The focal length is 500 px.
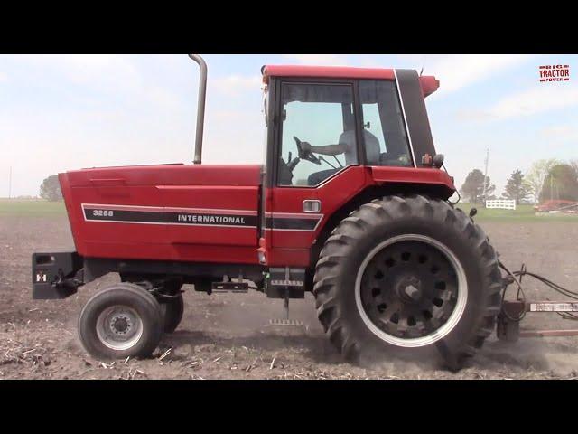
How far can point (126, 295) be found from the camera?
4539 mm

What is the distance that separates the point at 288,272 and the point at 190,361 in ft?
4.00

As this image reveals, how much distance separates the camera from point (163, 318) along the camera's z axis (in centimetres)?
511

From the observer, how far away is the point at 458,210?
14.7 ft

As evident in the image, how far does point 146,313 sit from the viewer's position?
451cm

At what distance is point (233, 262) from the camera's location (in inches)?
190

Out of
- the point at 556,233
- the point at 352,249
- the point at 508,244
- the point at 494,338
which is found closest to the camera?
the point at 352,249

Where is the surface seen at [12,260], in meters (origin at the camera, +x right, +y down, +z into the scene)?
(-5.91, 0.94, 10.63)

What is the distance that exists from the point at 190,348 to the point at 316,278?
1.59 metres

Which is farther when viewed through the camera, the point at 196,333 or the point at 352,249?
the point at 196,333

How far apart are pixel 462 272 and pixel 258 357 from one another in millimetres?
2021

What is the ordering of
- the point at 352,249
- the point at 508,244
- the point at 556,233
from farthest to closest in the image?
the point at 556,233 > the point at 508,244 > the point at 352,249

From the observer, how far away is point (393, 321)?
448 centimetres

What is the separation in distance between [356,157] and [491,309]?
5.81ft

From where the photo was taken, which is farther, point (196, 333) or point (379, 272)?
point (196, 333)

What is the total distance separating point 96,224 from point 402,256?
9.68ft

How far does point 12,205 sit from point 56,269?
39.2 metres

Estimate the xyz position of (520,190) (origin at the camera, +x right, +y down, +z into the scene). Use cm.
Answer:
(1634, -188, 3512)

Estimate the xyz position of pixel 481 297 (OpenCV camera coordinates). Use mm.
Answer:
(1658, 687, 4281)

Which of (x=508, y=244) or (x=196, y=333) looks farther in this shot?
(x=508, y=244)

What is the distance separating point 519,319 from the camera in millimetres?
4668

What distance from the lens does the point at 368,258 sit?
430 cm

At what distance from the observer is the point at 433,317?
4.43 meters
